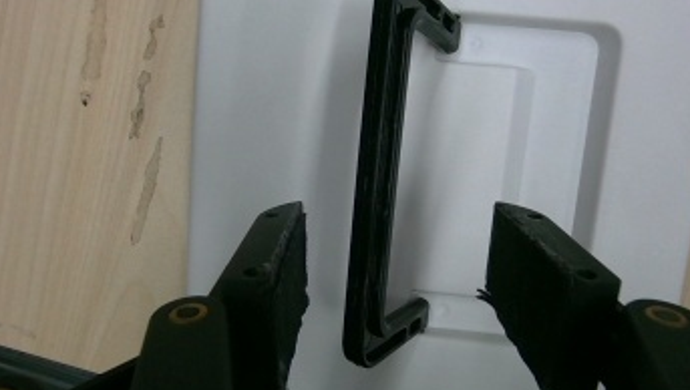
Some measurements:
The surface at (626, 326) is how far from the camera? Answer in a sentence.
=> The surface at (626, 326) is at a depth of 2.6 in.
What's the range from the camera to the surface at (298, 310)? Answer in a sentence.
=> From the lens, the surface at (298, 310) is about 3.7 in away.
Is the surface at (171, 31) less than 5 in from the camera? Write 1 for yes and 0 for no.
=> 0
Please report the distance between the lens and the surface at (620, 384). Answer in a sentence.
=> The surface at (620, 384) appears at a camera distance of 2.5 in.
